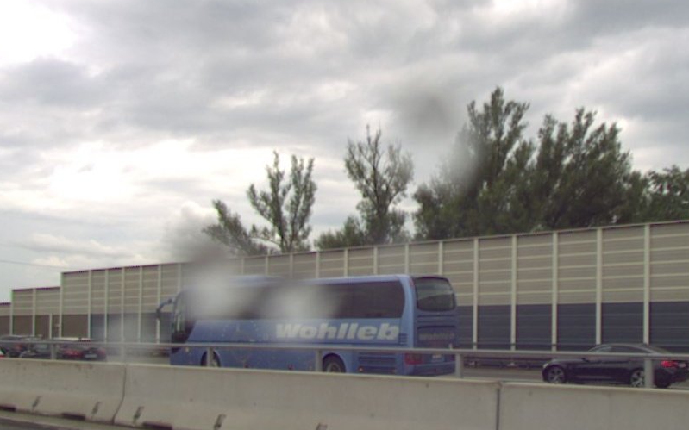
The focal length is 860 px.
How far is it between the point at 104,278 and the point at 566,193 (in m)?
33.4

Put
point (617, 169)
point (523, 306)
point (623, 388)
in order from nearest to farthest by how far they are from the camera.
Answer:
point (623, 388)
point (523, 306)
point (617, 169)

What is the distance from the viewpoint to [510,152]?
6232 cm

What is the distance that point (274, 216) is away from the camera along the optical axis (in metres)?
73.9

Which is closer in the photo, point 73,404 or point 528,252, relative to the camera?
point 73,404

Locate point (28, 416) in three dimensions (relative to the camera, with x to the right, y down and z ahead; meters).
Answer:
(-4.81, 2.96, 12.87)

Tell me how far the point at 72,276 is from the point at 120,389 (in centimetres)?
5310

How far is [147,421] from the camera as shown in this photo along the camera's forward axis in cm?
1102

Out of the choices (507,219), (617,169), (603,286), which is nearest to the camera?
(603,286)

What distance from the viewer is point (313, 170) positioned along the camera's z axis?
77671 millimetres

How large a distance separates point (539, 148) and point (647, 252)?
110 feet

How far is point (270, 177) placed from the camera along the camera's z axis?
246ft

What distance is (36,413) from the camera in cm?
1283

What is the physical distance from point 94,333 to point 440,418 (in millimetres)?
54787

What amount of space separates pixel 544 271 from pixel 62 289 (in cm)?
3917

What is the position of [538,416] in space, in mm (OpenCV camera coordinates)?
(1726, 1736, 7477)

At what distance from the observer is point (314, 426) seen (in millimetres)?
9179

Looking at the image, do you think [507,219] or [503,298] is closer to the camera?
[503,298]

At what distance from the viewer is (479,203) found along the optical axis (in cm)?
6415

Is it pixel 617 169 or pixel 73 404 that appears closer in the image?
pixel 73 404

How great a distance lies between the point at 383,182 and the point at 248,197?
560 inches

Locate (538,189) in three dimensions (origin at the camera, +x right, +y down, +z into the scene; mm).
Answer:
(14816, -1876, 65902)

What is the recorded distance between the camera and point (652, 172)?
63.9m
